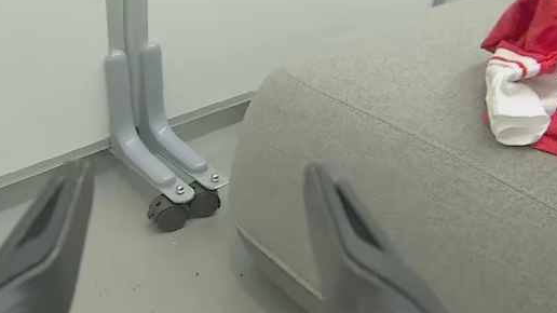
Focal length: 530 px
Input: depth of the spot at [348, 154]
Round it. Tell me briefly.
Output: The depth of the spot at [348, 154] is 53 cm.
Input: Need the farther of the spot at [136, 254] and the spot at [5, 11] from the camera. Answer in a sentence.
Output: Seen from the camera, of the spot at [136, 254] and the spot at [5, 11] the further one is the spot at [136, 254].
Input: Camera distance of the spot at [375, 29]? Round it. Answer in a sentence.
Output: Along the camera's viewing axis, the spot at [375, 29] is 66 cm out.
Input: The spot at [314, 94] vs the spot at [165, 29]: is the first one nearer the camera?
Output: Yes
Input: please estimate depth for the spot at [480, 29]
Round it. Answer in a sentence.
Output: The estimated depth of the spot at [480, 29] from the camera is 65 cm.
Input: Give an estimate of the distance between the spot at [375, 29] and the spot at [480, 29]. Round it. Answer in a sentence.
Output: Measured in 3D, the distance from the spot at [375, 29] to the spot at [480, 29] is 12 cm.
